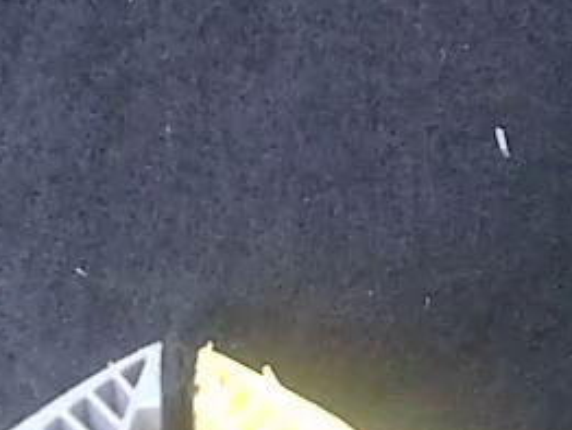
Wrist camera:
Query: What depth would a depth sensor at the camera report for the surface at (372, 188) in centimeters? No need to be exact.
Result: approximately 14 cm
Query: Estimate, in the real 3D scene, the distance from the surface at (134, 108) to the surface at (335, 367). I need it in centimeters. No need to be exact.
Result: approximately 5 cm
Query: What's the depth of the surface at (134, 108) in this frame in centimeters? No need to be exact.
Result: approximately 14 cm
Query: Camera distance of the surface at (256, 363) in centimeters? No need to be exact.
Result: approximately 14 cm
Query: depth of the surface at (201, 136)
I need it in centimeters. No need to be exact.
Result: approximately 14 cm
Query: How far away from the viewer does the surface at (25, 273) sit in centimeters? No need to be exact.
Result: approximately 14 cm
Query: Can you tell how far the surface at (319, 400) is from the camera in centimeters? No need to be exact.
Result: approximately 14 cm
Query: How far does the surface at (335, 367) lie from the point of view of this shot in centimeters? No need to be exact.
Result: approximately 14 cm
